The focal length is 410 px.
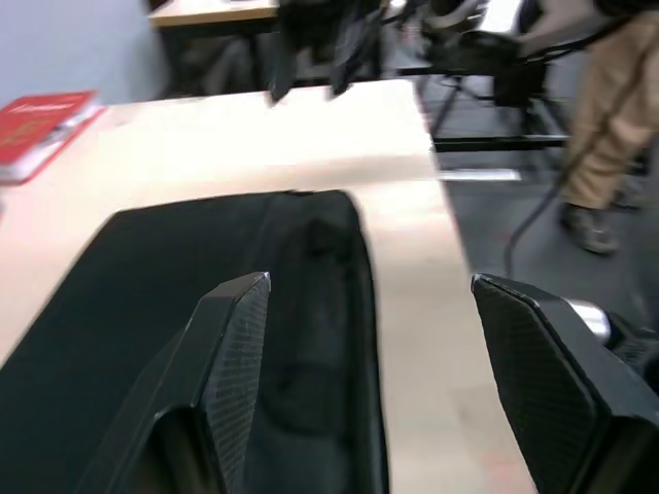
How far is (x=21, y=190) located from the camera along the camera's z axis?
1.907 feet

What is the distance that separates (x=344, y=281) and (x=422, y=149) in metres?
0.253

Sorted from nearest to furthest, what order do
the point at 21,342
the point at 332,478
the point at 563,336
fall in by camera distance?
the point at 563,336
the point at 332,478
the point at 21,342

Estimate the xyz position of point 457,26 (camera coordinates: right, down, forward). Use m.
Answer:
(0.122, -0.203, 0.379)

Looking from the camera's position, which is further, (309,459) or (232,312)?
(309,459)

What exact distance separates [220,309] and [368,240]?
1.030 ft

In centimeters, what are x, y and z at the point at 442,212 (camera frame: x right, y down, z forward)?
(11.2, -3.0, 39.8)

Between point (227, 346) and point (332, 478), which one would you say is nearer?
point (227, 346)

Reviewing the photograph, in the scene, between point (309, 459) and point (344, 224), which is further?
point (344, 224)

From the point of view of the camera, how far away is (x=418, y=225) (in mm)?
388

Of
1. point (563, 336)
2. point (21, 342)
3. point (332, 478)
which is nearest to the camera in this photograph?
point (563, 336)

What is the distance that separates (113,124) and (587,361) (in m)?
0.808

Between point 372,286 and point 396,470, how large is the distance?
13.1cm

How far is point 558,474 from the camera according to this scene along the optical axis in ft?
0.210

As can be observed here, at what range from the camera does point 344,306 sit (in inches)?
11.66

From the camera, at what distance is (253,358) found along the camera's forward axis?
0.083 m

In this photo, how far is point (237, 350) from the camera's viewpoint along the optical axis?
0.236 feet

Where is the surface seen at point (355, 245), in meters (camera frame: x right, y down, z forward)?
(0.023, 0.002, 0.345)

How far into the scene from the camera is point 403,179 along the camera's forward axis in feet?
1.478

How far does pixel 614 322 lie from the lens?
0.464 metres

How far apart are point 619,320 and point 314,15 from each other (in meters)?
0.469

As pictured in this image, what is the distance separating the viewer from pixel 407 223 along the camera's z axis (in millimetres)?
391

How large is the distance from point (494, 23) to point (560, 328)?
388 millimetres
